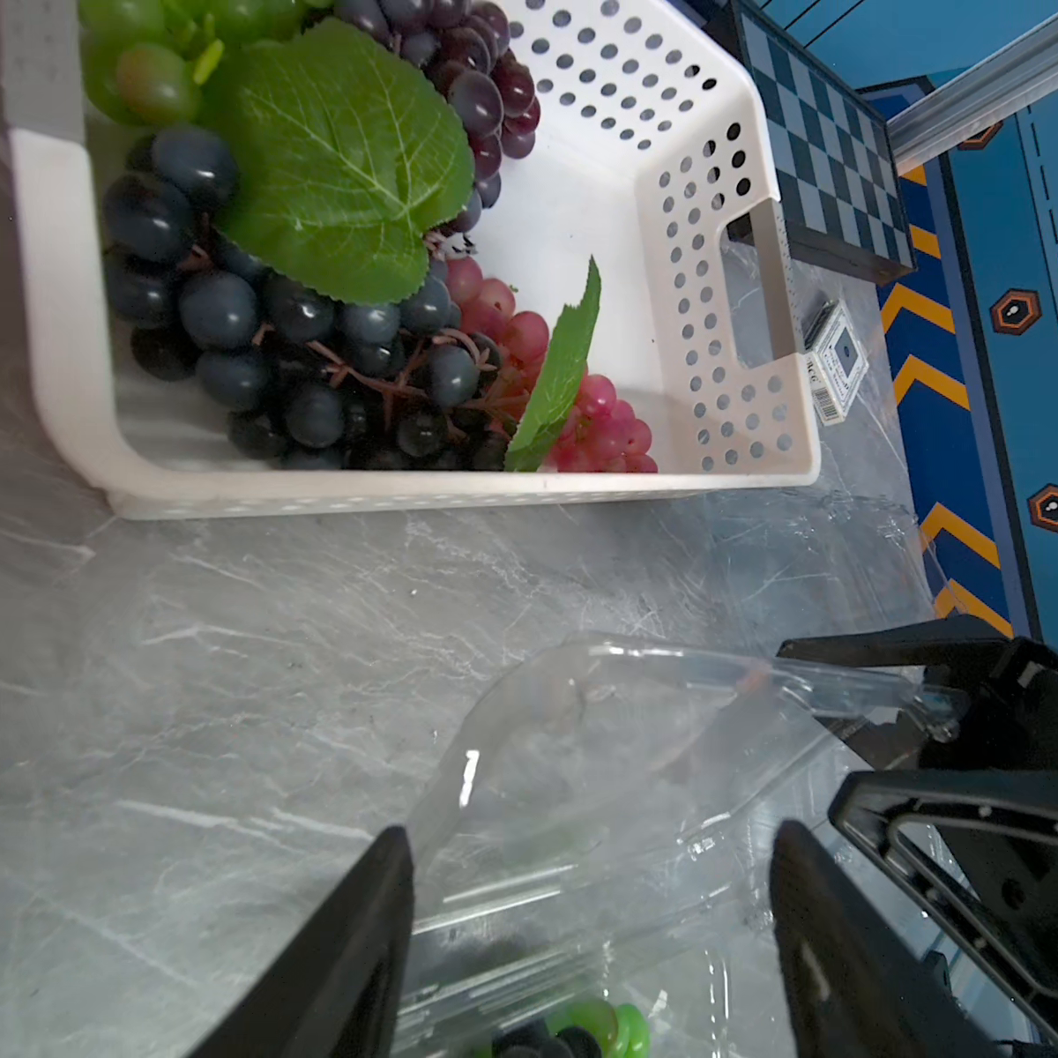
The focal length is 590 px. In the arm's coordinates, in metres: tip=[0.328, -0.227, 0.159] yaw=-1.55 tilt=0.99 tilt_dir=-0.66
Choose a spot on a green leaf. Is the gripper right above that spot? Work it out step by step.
Green leaf: pixel (348, 141)
Where the gripper would land: (297, 766)
Error right in the picture ≈ -0.026 m (as if seen from straight overhead; perspective puts the point's pixel right of the landing spot)
Error up in the picture ≈ 0.166 m
Picture right, in the arm's axes = (cos(yaw), sin(yaw)) = (cos(-1.55), sin(-1.55)) = (0.021, -1.000)
Picture up, in the arm's axes = (-sin(yaw), cos(yaw)) = (1.000, 0.021)
Move = error right × picture right + error up × picture up = -0.026 × (0.021, -1.000) + 0.166 × (1.000, 0.021) = (0.165, 0.029) m
New position = tip + move = (0.328, -0.227) + (0.165, 0.029) = (0.493, -0.198) m
Length of the move = √(0.165² + 0.029²) = 0.168 m
Lined up (within 0.02 m)? 0.168 ≥ 0.02, so no
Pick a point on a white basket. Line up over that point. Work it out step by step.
White basket: pixel (648, 100)
Where the gripper would land: (297, 766)
Error right in the picture ≈ 0.127 m
Error up in the picture ≈ 0.306 m
Picture right, in the arm's axes = (cos(yaw), sin(yaw)) = (cos(-1.55), sin(-1.55)) = (0.021, -1.000)
Picture up, in the arm's axes = (-sin(yaw), cos(yaw)) = (1.000, 0.021)
Move = error right × picture right + error up × picture up = 0.127 × (0.021, -1.000) + 0.306 × (1.000, 0.021) = (0.309, -0.121) m
New position = tip + move = (0.328, -0.227) + (0.309, -0.121) = (0.637, -0.348) m
Length of the move = √(0.309² + (-0.121)²) = 0.332 m
Lined up before moving (within 0.02 m)? 0.332 ≥ 0.02, so no
